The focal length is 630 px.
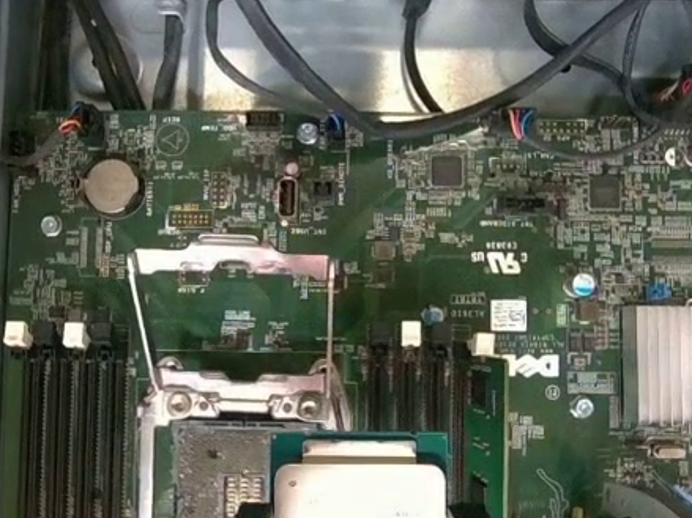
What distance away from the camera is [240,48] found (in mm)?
251

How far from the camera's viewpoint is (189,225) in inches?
9.03

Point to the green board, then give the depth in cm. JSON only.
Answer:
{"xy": [453, 236], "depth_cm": 23.1}

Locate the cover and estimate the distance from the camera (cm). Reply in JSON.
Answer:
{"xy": [235, 312], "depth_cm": 22.6}

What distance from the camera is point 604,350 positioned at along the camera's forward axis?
22.8cm

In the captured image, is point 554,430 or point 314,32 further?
point 314,32

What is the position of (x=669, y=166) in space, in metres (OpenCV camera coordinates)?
(0.119, -0.034, 0.236)

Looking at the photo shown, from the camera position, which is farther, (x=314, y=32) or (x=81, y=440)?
(x=314, y=32)

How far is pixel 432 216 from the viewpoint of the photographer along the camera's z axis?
0.23 metres

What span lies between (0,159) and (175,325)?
8.2 centimetres

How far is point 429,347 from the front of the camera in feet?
0.71

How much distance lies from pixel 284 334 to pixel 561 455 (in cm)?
10.8

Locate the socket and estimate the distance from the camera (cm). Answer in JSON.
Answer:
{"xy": [213, 504], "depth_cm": 21.6}

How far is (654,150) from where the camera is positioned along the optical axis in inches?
9.29

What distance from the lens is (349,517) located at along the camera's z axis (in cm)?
15.3

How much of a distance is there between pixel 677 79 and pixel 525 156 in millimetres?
66

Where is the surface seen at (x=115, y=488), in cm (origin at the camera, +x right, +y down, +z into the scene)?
(-8.2, 8.2, 21.7)

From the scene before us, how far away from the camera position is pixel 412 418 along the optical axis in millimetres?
219

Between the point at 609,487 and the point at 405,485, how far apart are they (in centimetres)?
8.3
